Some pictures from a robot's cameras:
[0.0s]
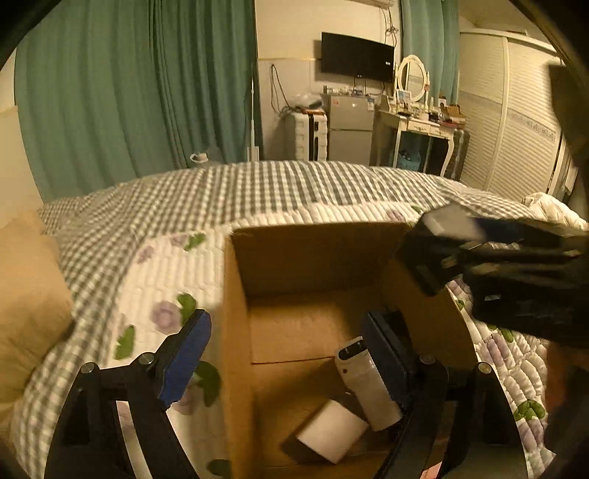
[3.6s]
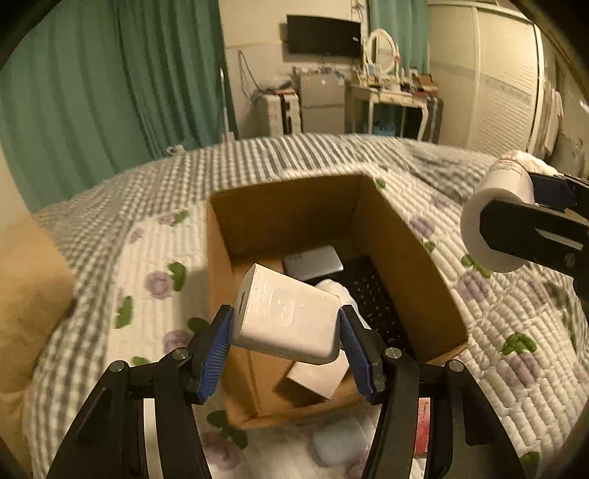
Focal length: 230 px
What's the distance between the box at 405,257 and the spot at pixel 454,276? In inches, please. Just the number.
4.4
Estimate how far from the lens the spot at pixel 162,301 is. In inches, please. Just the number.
10.1
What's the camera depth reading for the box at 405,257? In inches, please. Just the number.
8.2
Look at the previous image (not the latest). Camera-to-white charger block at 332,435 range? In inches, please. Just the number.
6.1
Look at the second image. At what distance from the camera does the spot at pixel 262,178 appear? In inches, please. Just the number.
16.3
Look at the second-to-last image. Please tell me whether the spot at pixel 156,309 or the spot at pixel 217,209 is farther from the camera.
spot at pixel 217,209
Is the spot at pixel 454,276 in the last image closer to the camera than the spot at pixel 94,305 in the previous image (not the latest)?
Nope.
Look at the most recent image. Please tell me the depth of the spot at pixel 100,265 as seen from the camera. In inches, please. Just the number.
9.3
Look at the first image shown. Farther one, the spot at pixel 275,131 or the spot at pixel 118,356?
spot at pixel 275,131
